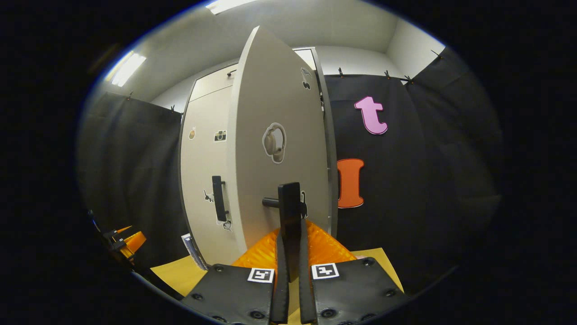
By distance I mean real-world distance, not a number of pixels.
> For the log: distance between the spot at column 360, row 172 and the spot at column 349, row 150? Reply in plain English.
The direct distance between the spot at column 360, row 172 and the spot at column 349, row 150 works out to 164 mm.
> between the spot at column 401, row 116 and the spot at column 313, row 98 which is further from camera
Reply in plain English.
Measured from the camera, the farther of the spot at column 401, row 116 and the spot at column 313, row 98 is the spot at column 401, row 116.
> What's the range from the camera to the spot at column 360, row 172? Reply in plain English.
The estimated depth of the spot at column 360, row 172 from the camera is 791 mm.
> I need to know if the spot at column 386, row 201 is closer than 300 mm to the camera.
no
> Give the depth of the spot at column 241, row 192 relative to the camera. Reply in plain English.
The distance from the camera to the spot at column 241, row 192 is 114 mm.
